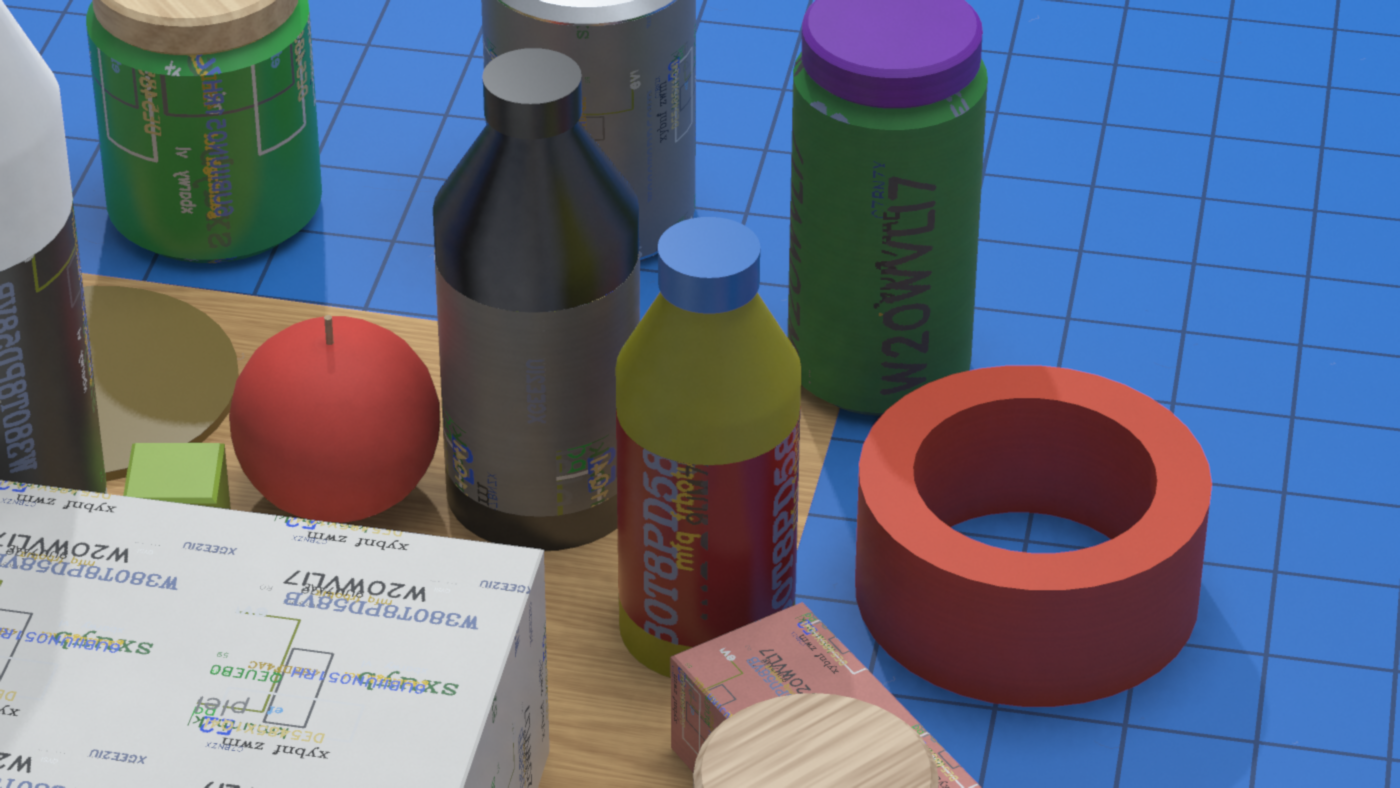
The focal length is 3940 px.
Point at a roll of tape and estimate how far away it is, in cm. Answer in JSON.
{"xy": [1023, 600], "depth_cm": 118.7}
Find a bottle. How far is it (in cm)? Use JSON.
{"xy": [534, 312], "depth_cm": 120.9}
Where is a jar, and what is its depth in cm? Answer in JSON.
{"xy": [885, 197], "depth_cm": 126.1}
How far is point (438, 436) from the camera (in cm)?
127.0
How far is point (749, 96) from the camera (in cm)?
147.4
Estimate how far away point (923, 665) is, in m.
1.220
